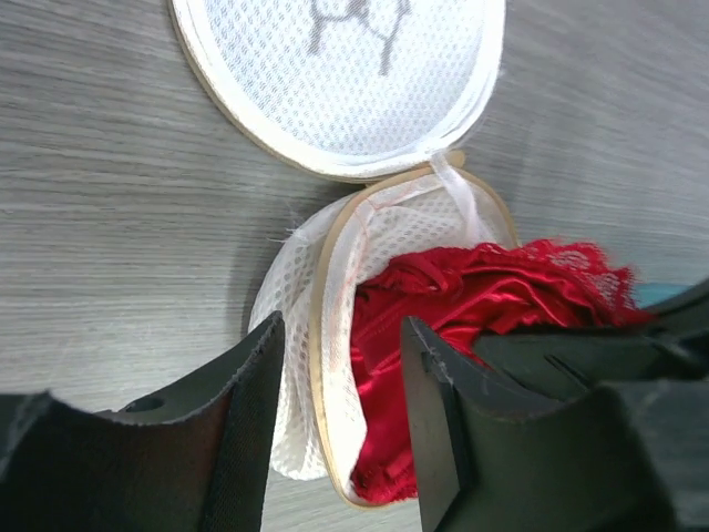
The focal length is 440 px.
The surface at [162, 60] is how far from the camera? ~165 mm
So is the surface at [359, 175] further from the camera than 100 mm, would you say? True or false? true
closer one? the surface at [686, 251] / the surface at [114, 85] the surface at [114, 85]
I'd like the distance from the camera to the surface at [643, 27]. ~299 mm
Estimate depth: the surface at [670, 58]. ~324 mm
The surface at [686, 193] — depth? ~388 mm
